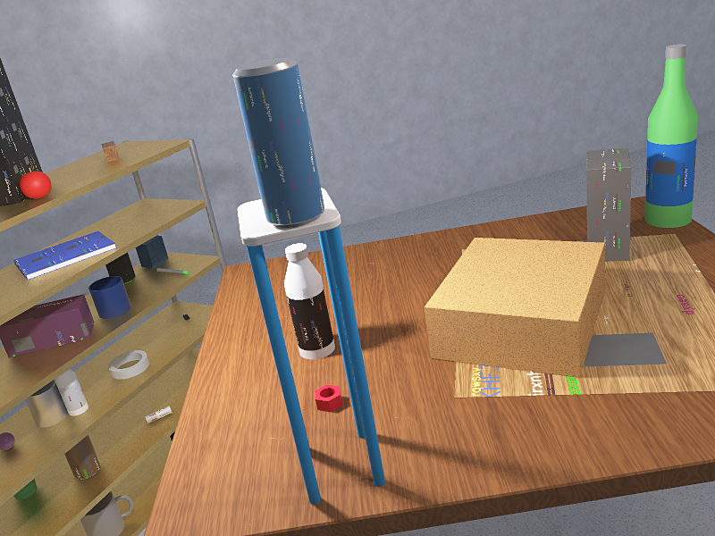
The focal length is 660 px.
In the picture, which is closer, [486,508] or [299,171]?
[299,171]

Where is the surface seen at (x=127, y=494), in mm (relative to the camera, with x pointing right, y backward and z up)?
(-636, -1817, -626)

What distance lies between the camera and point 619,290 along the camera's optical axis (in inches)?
38.69

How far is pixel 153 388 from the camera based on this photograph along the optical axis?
1.966 meters

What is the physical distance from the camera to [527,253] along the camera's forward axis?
0.960m

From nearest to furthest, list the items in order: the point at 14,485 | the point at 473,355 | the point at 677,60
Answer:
the point at 473,355, the point at 677,60, the point at 14,485

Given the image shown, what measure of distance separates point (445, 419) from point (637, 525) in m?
0.969

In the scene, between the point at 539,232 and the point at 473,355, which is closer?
the point at 473,355

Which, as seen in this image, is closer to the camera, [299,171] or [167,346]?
[299,171]

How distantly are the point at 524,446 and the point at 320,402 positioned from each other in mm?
254

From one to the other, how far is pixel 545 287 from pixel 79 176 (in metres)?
1.174

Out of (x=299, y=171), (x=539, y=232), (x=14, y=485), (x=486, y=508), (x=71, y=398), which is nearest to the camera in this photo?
(x=299, y=171)

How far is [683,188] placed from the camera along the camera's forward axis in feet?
3.672

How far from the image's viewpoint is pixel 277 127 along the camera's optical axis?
1.723 ft

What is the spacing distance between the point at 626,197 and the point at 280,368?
665 mm

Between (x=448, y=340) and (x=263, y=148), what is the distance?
1.429 ft

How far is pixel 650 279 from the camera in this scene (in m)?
1.000

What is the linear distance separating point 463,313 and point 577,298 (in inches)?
5.61

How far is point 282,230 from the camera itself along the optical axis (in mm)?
561

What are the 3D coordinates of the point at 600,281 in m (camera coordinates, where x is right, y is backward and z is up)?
(0.343, -0.929, -0.020)

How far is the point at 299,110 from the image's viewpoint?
1.745 feet

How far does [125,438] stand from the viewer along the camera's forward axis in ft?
5.782

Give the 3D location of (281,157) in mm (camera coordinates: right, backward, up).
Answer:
(-62, -535, 90)
